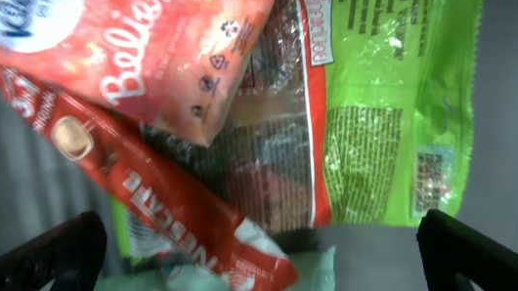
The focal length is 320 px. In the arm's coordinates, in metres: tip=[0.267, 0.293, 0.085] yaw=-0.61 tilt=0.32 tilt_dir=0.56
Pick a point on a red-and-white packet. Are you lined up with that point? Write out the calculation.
Red-and-white packet: pixel (227, 243)
Spot straight below the gripper: (249, 183)
Error right in the picture ~ -0.010 m
Error up in the picture ~ -0.018 m
Picture right, in the arm's axes = (cos(yaw), sin(yaw)) = (cos(-0.61), sin(-0.61)) = (0.820, -0.573)
Picture up, in the arm's axes = (-sin(yaw), cos(yaw)) = (0.573, 0.820)
Move = error right * picture right + error up * picture up = -0.010 * (0.820, -0.573) + (-0.018) * (0.573, 0.820) = (-0.019, -0.009) m
Goal = tip + move = (0.267, 0.293) + (-0.019, -0.009) = (0.248, 0.284) m
Length of the move = sqrt((-0.019)**2 + (-0.009)**2) = 0.021 m
Lined up (within 0.02 m)? 0.021 >= 0.02, so no
